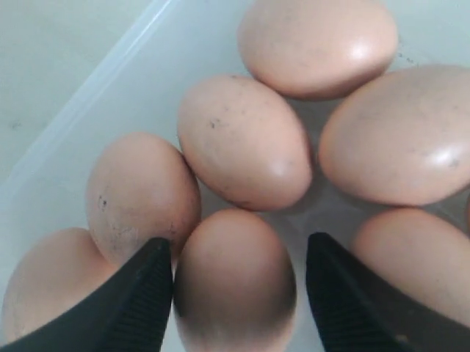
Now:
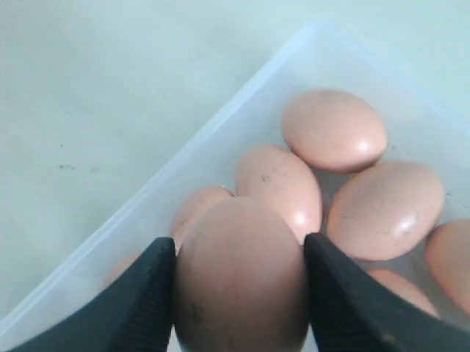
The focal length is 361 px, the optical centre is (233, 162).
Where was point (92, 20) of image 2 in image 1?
out of view
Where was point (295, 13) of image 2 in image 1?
out of view
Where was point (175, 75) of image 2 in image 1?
out of view
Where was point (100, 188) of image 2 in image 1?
[28, 148]
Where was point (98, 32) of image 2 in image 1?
out of view
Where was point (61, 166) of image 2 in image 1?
out of view
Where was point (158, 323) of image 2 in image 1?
on the gripper
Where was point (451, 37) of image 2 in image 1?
out of view
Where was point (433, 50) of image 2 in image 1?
out of view
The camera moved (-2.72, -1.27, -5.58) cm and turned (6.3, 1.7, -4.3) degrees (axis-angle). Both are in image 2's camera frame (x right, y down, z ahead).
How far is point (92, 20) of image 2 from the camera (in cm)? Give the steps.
In image 1: out of view, so can't triangulate
Depth by eye ≈ 29.6 cm
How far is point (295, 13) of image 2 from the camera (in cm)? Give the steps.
In image 1: out of view, so can't triangulate
Depth by eye ≈ 25.1 cm
